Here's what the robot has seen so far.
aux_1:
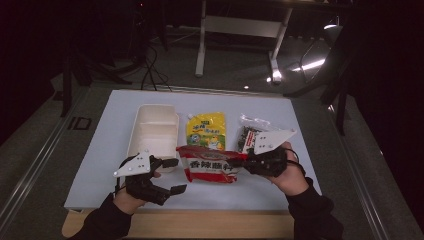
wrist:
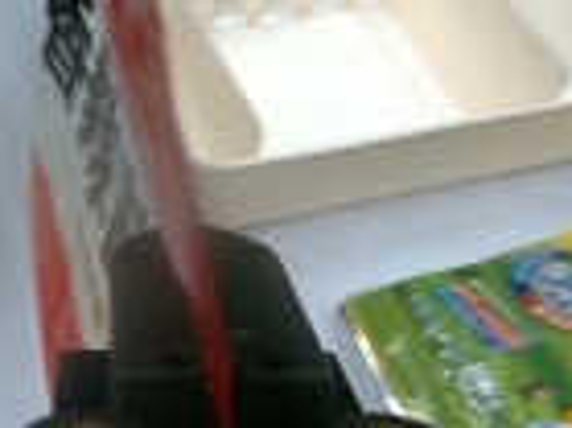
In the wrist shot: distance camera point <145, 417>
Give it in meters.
0.077
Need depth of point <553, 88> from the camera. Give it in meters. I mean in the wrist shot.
0.385
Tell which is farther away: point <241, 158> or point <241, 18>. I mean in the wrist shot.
point <241, 18>
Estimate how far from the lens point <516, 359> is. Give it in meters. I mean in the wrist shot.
0.329
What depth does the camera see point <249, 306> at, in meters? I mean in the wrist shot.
0.092
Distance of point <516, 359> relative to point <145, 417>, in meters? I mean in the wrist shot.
0.269
